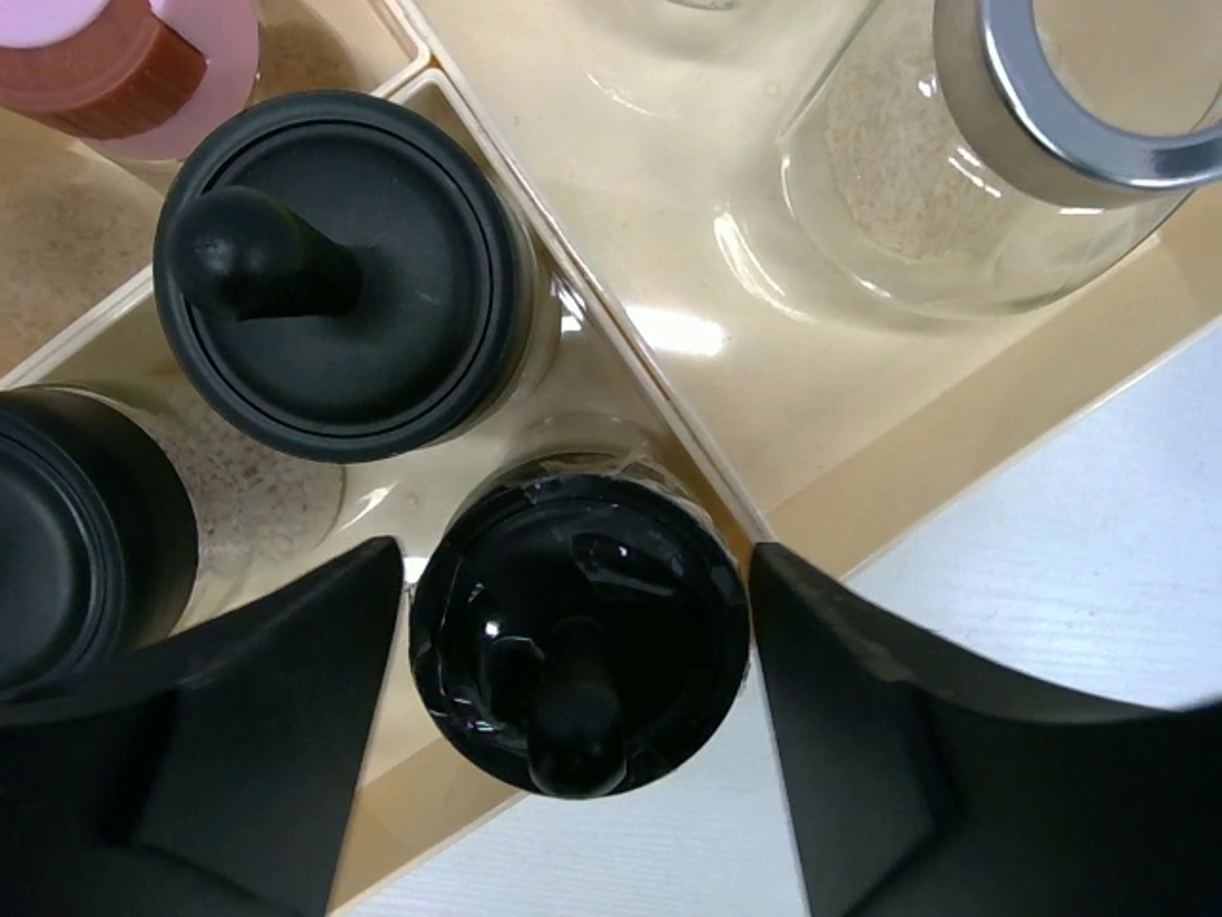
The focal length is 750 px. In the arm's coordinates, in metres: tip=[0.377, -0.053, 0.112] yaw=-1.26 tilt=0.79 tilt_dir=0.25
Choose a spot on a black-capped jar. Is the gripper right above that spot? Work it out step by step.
Black-capped jar: pixel (579, 650)
Going straight down, the gripper lands at: (575, 556)
Offset right in the picture ≈ 0.000 m
Offset up in the picture ≈ -0.006 m
Picture right, in the arm's axes = (cos(yaw), sin(yaw)) = (cos(-1.26), sin(-1.26)) = (0.306, -0.952)
Picture up, in the arm's axes = (-sin(yaw), cos(yaw)) = (0.952, 0.306)
Move = offset right · picture right + offset up · picture up = 0.000 · (0.306, -0.952) + (-0.006) · (0.952, 0.306) = (-0.006, -0.002) m
Target = tip + move = (0.377, -0.053) + (-0.006, -0.002) = (0.371, -0.055) m
Length of the move = √((-0.006)² + (-0.002)²) = 0.006 m
Lined up (within 0.02 m)? 0.006 < 0.02, so yes
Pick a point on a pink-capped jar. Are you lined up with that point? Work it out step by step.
Pink-capped jar: pixel (144, 67)
Going straight down, the gripper lands at: (575, 556)
Offset right in the picture ≈ -0.072 m
Offset up in the picture ≈ 0.086 m
Picture right, in the arm's axes = (cos(yaw), sin(yaw)) = (cos(-1.26), sin(-1.26)) = (0.306, -0.952)
Picture up, in the arm's axes = (-sin(yaw), cos(yaw)) = (0.952, 0.306)
Move = offset right · picture right + offset up · picture up = -0.072 · (0.306, -0.952) + 0.086 · (0.952, 0.306) = (0.060, 0.095) m
Target = tip + move = (0.377, -0.053) + (0.060, 0.095) = (0.437, 0.042) m
Length of the move = √(0.060² + 0.095²) = 0.112 m
Lined up (within 0.02 m)? 0.112 ≥ 0.02, so no
